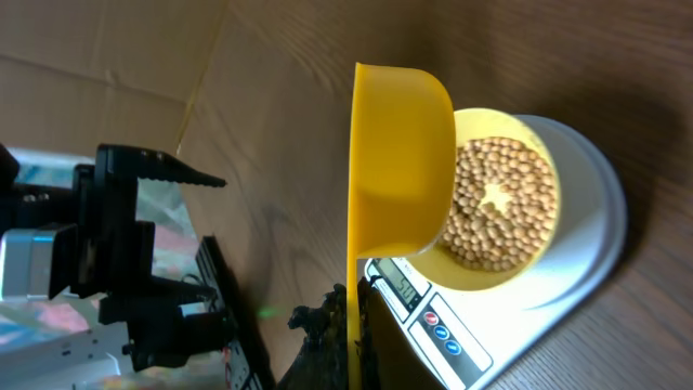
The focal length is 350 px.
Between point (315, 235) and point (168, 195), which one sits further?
point (168, 195)

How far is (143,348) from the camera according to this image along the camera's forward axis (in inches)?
18.40

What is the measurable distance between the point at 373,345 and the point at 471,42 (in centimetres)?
32.8

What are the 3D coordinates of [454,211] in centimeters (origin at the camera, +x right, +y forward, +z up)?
(8.3, 26.4, -1.4)

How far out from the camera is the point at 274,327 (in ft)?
1.693

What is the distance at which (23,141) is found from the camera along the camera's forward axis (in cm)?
76.6

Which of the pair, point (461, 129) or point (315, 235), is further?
point (315, 235)

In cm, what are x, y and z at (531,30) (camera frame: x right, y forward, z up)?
(15.4, 28.5, 13.3)

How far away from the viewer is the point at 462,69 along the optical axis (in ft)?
1.076

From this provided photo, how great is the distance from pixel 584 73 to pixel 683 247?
0.131 metres

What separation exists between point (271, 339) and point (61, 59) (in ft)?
2.335

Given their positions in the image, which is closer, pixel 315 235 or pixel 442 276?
pixel 442 276

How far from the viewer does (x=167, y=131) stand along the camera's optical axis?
0.906 m

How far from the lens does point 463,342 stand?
0.918ft

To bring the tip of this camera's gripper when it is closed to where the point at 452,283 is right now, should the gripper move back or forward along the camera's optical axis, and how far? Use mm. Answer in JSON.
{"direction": "forward", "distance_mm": 140}

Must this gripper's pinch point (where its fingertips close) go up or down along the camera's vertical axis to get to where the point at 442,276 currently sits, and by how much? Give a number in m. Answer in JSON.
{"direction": "down", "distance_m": 0.023}

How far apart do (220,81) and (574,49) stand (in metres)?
0.680

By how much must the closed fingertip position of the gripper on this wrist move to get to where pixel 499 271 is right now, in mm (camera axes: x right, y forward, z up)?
(107, 144, -18)

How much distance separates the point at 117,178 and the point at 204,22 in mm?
676

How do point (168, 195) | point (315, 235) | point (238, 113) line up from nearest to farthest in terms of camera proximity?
1. point (315, 235)
2. point (238, 113)
3. point (168, 195)

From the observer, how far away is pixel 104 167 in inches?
10.15

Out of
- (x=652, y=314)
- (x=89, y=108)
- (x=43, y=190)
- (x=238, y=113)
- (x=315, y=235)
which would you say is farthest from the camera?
(x=89, y=108)

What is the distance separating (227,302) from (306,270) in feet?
0.668

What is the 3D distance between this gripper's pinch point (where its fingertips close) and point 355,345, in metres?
0.026

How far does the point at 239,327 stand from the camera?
557 millimetres

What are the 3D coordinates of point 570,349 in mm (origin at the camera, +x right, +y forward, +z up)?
(159, 243, -109)

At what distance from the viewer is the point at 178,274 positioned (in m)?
1.099
